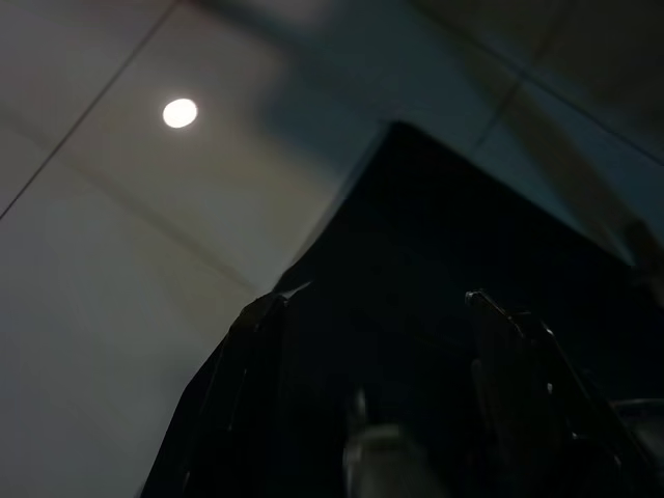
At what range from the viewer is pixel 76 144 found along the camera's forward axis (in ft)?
2.108

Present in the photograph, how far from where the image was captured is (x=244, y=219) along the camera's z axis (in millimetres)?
613

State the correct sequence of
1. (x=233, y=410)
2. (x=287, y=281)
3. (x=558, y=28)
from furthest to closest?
(x=558, y=28), (x=287, y=281), (x=233, y=410)

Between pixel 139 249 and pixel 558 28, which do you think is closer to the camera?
pixel 139 249

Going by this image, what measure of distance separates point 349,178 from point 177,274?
0.287 metres

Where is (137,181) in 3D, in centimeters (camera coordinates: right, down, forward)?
(-30.0, -10.3, 62.8)

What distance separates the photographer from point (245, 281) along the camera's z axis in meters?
0.595

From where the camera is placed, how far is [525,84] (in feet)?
2.442

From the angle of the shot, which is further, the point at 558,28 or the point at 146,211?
the point at 558,28

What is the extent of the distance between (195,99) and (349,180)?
0.274 meters

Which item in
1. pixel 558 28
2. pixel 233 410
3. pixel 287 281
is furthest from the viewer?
pixel 558 28

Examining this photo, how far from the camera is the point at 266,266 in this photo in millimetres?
600

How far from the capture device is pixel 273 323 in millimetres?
92

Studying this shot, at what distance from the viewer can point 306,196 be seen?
624 millimetres

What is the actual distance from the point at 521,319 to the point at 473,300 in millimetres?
25

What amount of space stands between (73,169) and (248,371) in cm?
69.2

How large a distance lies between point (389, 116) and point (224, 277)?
0.354 m

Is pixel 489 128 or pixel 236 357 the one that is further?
pixel 489 128

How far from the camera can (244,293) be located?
59.1 cm

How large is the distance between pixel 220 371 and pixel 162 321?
561mm

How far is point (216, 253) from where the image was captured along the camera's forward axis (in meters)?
0.602

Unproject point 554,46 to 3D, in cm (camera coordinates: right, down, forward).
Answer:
(40.5, -37.9, 77.5)

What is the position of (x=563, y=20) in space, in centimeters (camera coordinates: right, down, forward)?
(43.1, -43.7, 79.1)
